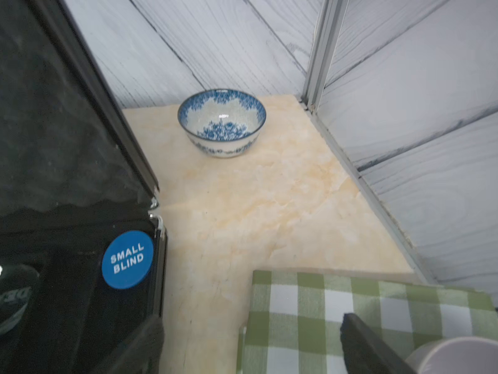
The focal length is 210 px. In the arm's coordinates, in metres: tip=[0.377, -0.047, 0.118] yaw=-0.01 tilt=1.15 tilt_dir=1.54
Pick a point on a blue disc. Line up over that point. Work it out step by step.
Blue disc: at (128, 258)
Going straight down, the gripper lands at: (250, 345)
Gap right in the picture ≈ -0.108 m
Gap up in the picture ≈ 0.057 m
Picture right, in the arm's axes = (cos(yaw), sin(yaw)) = (cos(-0.01), sin(-0.01)) = (1.000, -0.010)
Picture up, in the arm's axes = (-sin(yaw), cos(yaw)) = (0.010, 1.000)
Move = gap right · picture right + gap up · picture up = -0.108 · (1.000, -0.010) + 0.057 · (0.010, 1.000) = (-0.107, 0.058) m
New position = tip + move = (0.377, -0.047) + (-0.107, 0.058) = (0.270, 0.011) m
Distance to move = √((-0.107)² + 0.058²) = 0.122 m
Lined up to begin with (within 0.02 m)? 0.122 ≥ 0.02, so no
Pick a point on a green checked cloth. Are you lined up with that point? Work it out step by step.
Green checked cloth: at (345, 300)
Going straight down, the gripper lands at: (250, 345)
Gap right in the picture ≈ 0.086 m
Gap up in the picture ≈ 0.033 m
Picture right, in the arm's axes = (cos(yaw), sin(yaw)) = (cos(-0.01), sin(-0.01)) = (1.000, -0.010)
Picture up, in the arm's axes = (-sin(yaw), cos(yaw)) = (0.010, 1.000)
Move = gap right · picture right + gap up · picture up = 0.086 · (1.000, -0.010) + 0.033 · (0.010, 1.000) = (0.086, 0.032) m
New position = tip + move = (0.377, -0.047) + (0.086, 0.032) = (0.463, -0.015) m
Distance to move = √(0.086² + 0.032²) = 0.092 m
Lined up (within 0.02 m)? 0.092 ≥ 0.02, so no
